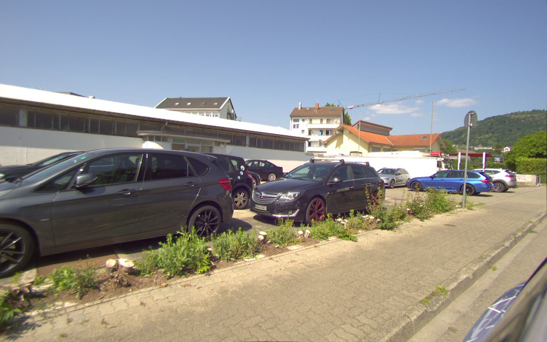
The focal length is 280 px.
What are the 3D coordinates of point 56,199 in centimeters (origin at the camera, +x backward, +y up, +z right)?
(-353, -38, -267)

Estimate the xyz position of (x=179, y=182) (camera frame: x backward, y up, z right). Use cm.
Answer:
(-468, -24, -150)

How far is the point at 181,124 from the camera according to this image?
18483 millimetres

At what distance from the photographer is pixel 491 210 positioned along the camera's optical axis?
9409 mm

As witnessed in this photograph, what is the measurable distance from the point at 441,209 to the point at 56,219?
9.33 m

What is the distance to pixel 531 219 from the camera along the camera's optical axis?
7985mm

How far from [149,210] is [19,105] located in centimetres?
1382

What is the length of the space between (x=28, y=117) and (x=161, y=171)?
40.9 ft

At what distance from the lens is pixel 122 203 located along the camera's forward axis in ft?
13.5

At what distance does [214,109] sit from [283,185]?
72.7 meters

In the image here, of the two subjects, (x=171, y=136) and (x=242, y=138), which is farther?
(x=242, y=138)

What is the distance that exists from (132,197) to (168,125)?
14653 millimetres

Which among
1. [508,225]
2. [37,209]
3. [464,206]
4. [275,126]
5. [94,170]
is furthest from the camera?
[275,126]

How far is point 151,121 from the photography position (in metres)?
17.2

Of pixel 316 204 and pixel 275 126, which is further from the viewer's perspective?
pixel 275 126

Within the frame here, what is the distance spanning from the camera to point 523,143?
34375 mm

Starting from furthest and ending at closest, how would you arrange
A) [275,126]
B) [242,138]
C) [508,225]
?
[275,126]
[242,138]
[508,225]

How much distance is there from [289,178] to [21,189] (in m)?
5.30

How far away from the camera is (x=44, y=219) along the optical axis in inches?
136

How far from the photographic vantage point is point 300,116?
237 feet

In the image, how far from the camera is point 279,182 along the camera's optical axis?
22.5 feet

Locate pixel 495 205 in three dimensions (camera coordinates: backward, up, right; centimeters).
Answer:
(-1077, -138, 857)

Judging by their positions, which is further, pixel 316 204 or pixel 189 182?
pixel 316 204
